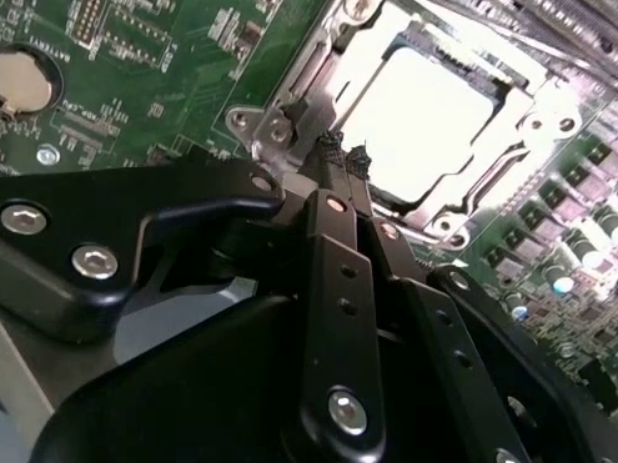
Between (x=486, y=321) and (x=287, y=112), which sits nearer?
(x=486, y=321)

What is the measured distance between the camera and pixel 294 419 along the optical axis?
62 mm

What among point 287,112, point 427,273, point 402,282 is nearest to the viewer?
point 402,282

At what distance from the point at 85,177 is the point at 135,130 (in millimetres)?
85

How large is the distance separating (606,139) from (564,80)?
0.03m

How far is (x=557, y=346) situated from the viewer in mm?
227

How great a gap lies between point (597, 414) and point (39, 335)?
0.313 feet

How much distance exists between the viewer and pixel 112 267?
73 millimetres

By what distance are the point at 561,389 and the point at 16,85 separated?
16.7 centimetres

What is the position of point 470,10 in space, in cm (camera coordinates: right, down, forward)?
(4.7, -6.5, 14.3)

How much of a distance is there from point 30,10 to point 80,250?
0.11 metres

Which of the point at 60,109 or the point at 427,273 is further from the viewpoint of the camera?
the point at 60,109

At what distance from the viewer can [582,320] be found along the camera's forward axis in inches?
8.56

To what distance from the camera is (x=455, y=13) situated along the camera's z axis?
14.3cm

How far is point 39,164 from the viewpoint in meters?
0.17

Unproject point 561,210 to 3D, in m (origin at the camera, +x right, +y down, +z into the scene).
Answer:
(0.089, -0.008, 0.178)

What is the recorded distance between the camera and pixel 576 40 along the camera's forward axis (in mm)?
148

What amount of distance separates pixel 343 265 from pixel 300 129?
7.6 centimetres

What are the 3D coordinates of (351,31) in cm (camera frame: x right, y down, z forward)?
(1.3, -5.9, 14.3)

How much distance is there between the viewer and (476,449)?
0.222ft

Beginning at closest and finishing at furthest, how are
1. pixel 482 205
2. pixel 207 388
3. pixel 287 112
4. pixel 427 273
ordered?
pixel 207 388 < pixel 427 273 < pixel 287 112 < pixel 482 205

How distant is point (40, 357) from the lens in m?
0.07

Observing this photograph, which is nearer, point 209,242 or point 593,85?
point 209,242
